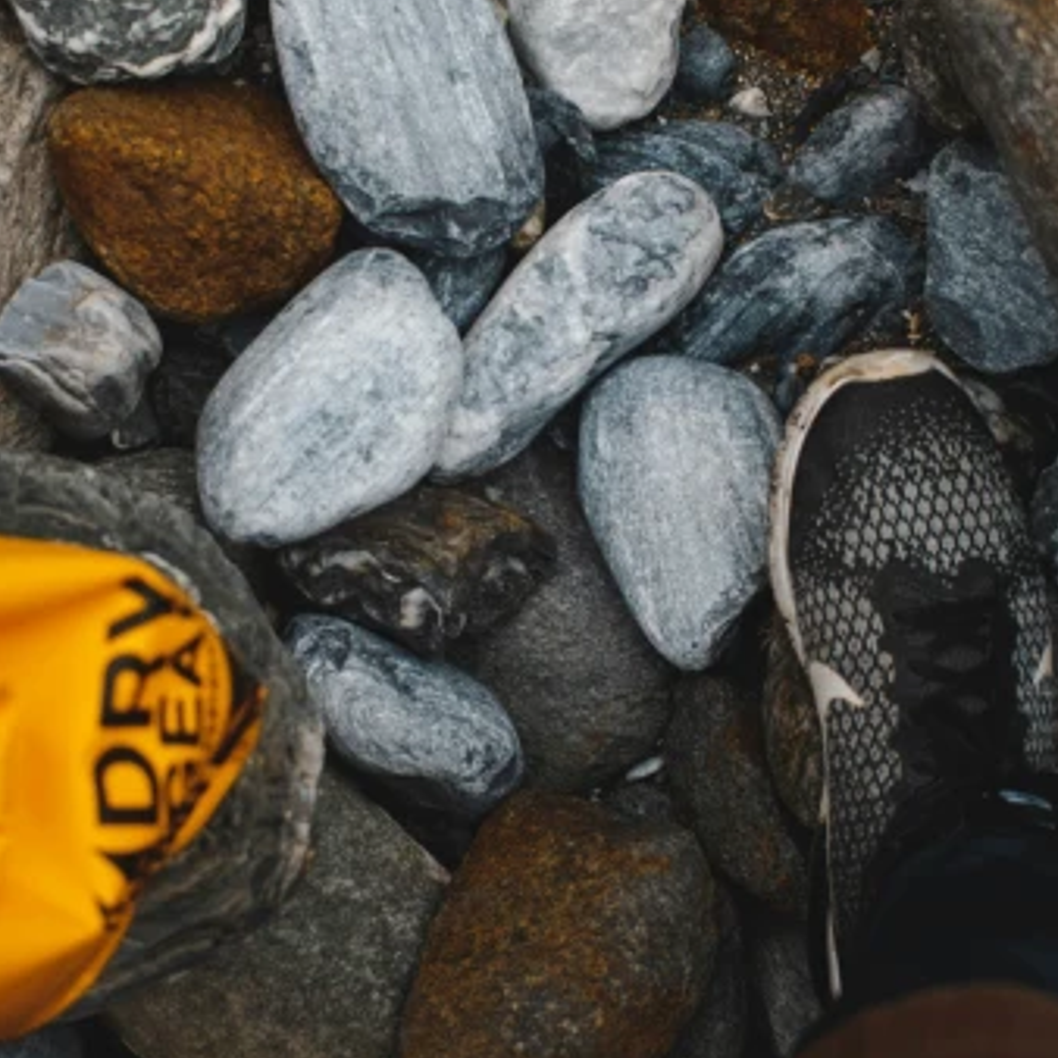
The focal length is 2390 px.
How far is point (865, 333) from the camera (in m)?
0.964
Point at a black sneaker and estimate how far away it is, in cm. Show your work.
Location: (909, 611)
Endpoints: (840, 987), (896, 349)
Size in pixels = sqrt((896 - 840)^2 + (987 - 349)^2) = 640 px
Actual size ≈ 24.5 cm
Depth = focal length * actual size / size in pixels = 2390 * 24.5 / 640 = 91.5 cm
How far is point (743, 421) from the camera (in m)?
0.927
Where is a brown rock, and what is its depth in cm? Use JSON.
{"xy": [555, 978], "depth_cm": 87.8}
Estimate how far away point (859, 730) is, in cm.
90.0
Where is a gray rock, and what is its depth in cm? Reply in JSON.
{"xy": [323, 1015], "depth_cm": 90.3}
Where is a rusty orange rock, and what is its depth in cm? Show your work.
Location: (195, 195)
Endpoints: (51, 123), (330, 258)
Size in pixels = sqrt((330 - 51)^2 + (258 - 123)^2) = 310 px
Actual size ≈ 11.3 cm
Depth = focal length * actual size / size in pixels = 2390 * 11.3 / 310 = 87.1 cm
